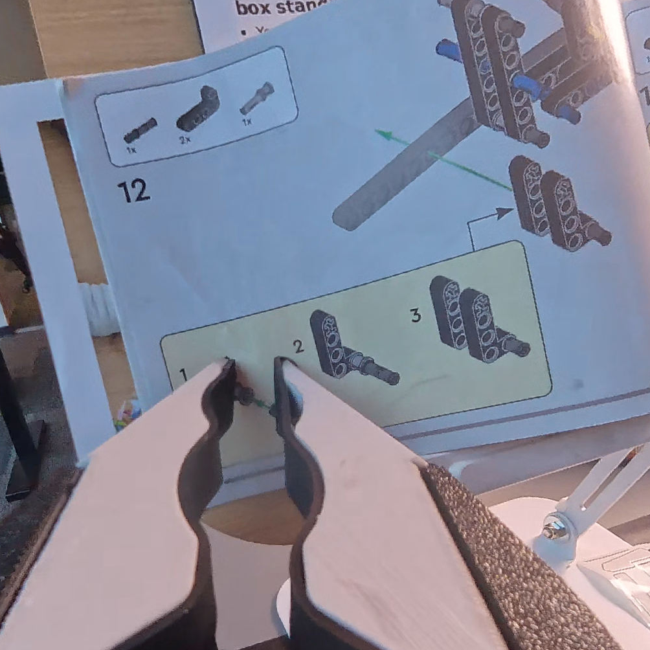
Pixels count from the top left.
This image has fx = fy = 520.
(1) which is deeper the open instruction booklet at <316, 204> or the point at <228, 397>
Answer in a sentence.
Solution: When the open instruction booklet at <316, 204> and the point at <228, 397> are compared by camera distance, the farther is the open instruction booklet at <316, 204>.
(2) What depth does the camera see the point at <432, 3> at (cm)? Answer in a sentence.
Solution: The camera depth at the point at <432, 3> is 15.5cm.
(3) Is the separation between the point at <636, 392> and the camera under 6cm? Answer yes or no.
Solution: No
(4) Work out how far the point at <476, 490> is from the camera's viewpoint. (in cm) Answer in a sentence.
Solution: The range from the camera to the point at <476, 490> is 15.1cm.
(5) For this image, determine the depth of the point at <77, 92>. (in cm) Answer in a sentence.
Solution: The camera's distance to the point at <77, 92> comes out to 14.6cm.
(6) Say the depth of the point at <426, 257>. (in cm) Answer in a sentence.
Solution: The depth of the point at <426, 257> is 15.0cm.
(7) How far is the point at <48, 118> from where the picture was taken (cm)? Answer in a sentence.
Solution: From the lens, the point at <48, 118> is about 14.7cm away.
